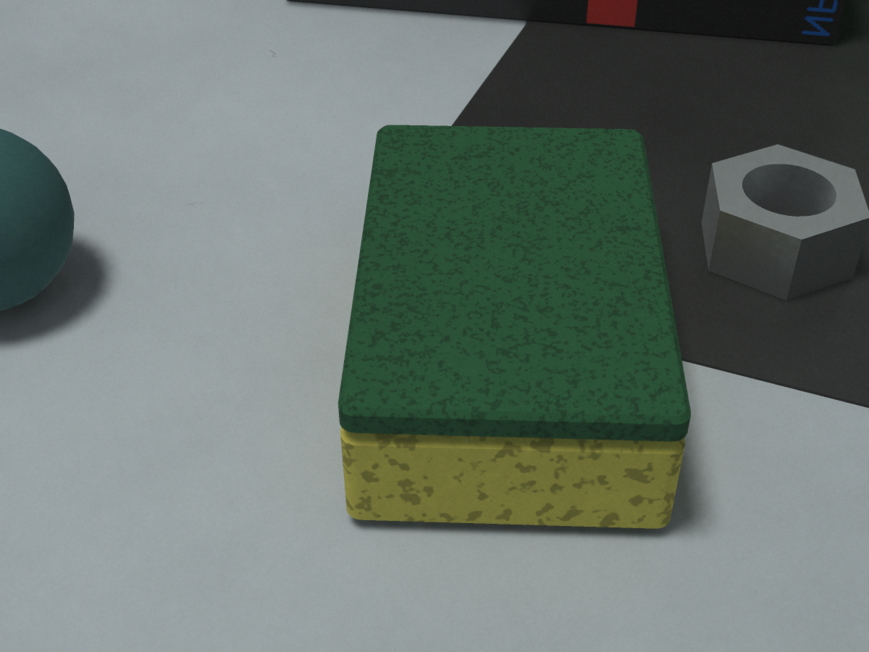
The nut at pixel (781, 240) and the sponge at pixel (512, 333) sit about 0.08 m from each other.
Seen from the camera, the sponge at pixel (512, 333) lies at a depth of 0.21 m.
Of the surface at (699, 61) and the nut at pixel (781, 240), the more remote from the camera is the surface at (699, 61).
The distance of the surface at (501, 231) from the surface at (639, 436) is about 0.06 m.
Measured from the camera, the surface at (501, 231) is 0.23 m away.
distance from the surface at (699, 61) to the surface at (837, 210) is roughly 0.10 m
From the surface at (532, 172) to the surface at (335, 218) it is 0.06 m.
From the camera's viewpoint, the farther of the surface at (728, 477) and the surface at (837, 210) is the surface at (837, 210).
